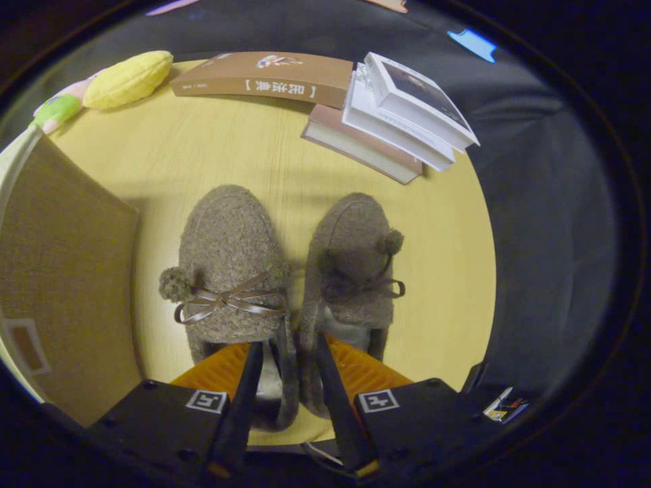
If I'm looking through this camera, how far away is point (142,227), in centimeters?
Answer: 17.4cm.
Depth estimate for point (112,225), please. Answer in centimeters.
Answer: 12.3cm.
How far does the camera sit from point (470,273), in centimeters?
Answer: 32.5cm.
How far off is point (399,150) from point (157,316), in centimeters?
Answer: 36.7cm.
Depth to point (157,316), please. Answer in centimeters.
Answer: 16.4cm.
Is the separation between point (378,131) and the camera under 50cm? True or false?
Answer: True.
